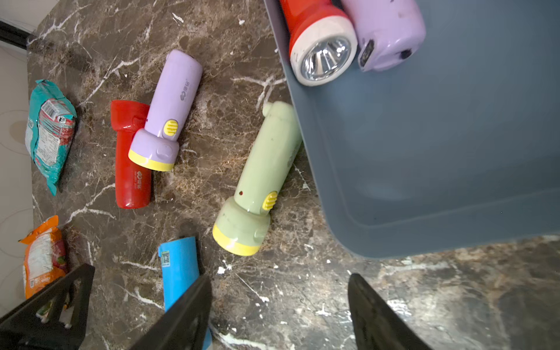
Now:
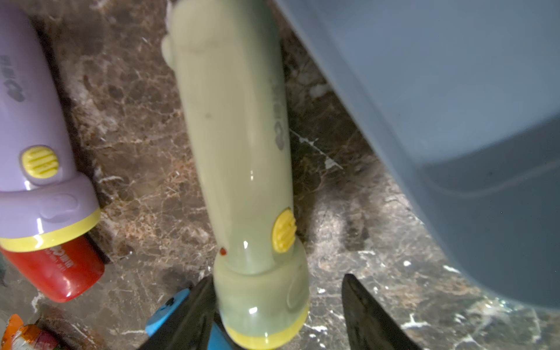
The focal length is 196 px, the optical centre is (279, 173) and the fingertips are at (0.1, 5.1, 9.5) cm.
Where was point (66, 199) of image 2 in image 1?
[169, 149]
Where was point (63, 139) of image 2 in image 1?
[182, 122]
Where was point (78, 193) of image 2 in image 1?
[174, 150]
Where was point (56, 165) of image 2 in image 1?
[175, 132]
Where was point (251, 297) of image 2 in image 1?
[242, 222]
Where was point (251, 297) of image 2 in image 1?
[243, 222]
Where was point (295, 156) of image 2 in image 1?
[290, 175]
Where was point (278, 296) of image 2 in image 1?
[253, 226]
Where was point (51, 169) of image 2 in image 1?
[172, 132]
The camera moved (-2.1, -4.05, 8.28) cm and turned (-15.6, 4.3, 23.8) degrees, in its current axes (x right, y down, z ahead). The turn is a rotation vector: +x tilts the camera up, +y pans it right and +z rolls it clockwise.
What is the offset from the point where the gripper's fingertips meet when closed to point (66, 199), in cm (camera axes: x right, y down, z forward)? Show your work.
Match in image 1: (169, 149)
Lens distortion: small
Without the rotation = (169, 149) rotated by (15.6, -4.3, -23.8) degrees = (132, 146)
Disparity in x = 132 - 66 = 66 px
Pixels from centre = 132 - 279 = -147 px
Depth = (focal length · move right - pixels from centre · move ahead) / disparity = (196 · (-2.1) - (-147) · 8.28) / 66 = (-411.6 - (-1217.16)) / 66 = 805.56 / 66 = 12.2 cm
Right of the camera = (x - centre x) · depth / focal length = (66 - 279) · 12.2 / 196 = -13.3 cm
Down from the camera = (y - centre y) · depth / focal length = (199 - 173) · 12.2 / 196 = 1.6 cm
From the fingertips = (right, down, depth) - fingertips = (-13.3, 1.6, 12.2) - (0.1, 5.1, 9.5) = (-13.4, -3.5, 2.7) cm
Between the fingers? no
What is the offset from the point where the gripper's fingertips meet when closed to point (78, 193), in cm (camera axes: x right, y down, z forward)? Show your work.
Match in image 1: (174, 150)
Lens distortion: small
Without the rotation = (174, 150) rotated by (15.6, -4.3, -23.8) degrees = (138, 145)
Disparity in x = 138 - 78 = 60 px
Pixels from centre = 138 - 279 = -141 px
Depth = (focal length · move right - pixels from centre · move ahead) / disparity = (196 · (-2.1) - (-141) · 8.28) / 60 = (-411.6 - (-1167.48)) / 60 = 755.88 / 60 = 12.6 cm
Right of the camera = (x - centre x) · depth / focal length = (78 - 279) · 12.6 / 196 = -12.9 cm
Down from the camera = (y - centre y) · depth / focal length = (193 - 173) · 12.6 / 196 = 1.3 cm
From the fingertips = (right, down, depth) - fingertips = (-12.9, 1.3, 12.6) - (0.1, 5.1, 9.5) = (-13.0, -3.8, 3.1) cm
Between the fingers? no
